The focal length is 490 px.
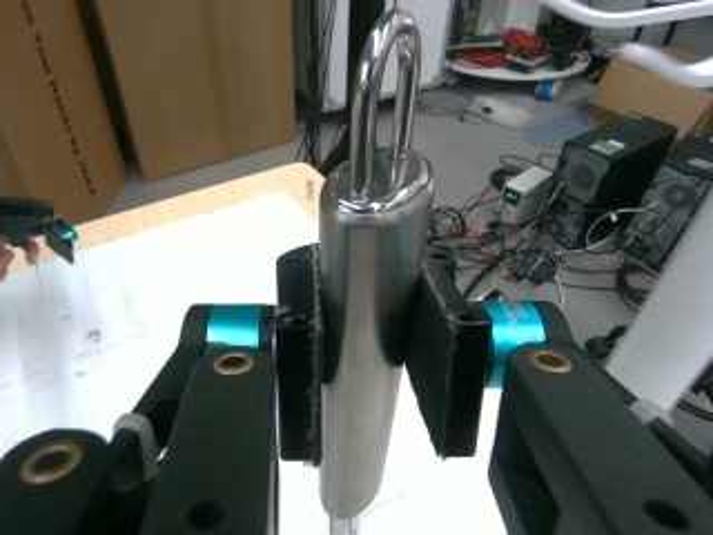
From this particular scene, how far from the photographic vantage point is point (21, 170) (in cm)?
127.6

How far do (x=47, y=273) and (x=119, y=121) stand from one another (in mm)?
1500

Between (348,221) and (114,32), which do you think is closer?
(348,221)

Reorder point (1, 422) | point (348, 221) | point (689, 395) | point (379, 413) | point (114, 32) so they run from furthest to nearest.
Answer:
1. point (114, 32)
2. point (689, 395)
3. point (1, 422)
4. point (379, 413)
5. point (348, 221)

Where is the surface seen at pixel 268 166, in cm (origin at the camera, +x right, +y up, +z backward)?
(-39.6, 45.2, -213.4)

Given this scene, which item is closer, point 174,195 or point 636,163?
point 636,163

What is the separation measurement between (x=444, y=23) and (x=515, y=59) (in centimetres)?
49.9

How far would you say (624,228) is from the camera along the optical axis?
1699 millimetres

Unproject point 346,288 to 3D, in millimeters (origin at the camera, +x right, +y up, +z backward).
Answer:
(-2, -4, -86)

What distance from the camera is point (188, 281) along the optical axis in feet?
2.04

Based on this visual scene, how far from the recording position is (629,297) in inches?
63.01

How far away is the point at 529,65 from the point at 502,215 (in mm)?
1297

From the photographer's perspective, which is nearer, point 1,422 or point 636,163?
point 1,422

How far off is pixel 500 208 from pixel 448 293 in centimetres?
181.9

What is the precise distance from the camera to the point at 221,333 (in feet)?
0.27

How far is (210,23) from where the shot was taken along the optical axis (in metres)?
1.77

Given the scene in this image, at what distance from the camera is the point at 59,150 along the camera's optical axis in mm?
1457

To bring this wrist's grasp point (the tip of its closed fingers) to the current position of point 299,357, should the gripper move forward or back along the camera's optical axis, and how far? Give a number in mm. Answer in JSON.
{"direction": "back", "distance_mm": 34}

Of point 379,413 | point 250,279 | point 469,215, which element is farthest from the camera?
point 469,215

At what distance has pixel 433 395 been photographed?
0.09m

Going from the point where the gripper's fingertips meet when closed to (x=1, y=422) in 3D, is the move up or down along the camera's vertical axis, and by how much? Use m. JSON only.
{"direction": "down", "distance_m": 0.151}

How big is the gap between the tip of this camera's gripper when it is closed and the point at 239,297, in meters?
0.52

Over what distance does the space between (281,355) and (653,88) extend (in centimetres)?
266.3

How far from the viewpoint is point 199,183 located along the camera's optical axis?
6.516 feet

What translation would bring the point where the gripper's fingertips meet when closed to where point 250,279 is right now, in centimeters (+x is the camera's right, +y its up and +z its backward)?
(-14.0, -1.0, -52.1)

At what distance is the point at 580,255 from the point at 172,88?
1624 millimetres

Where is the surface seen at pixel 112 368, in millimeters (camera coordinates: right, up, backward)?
(-271, -113, -514)
